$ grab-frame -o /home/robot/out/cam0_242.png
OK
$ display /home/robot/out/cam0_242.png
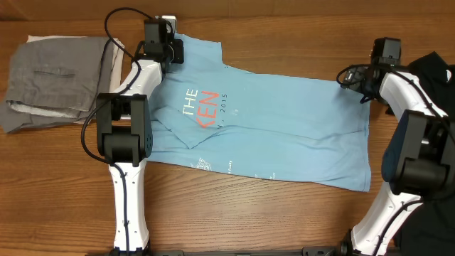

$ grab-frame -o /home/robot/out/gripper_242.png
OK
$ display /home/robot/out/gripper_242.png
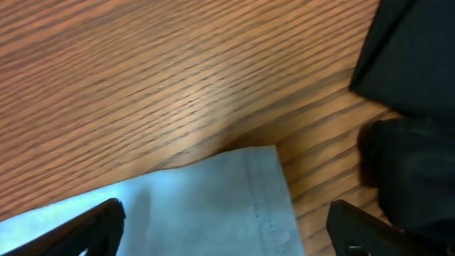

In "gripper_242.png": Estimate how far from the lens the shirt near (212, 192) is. 125 millimetres.
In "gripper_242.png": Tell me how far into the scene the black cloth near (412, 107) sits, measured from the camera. 113 millimetres.
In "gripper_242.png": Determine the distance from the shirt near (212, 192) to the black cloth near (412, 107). 109 millimetres.
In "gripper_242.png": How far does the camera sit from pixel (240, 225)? 124 millimetres.
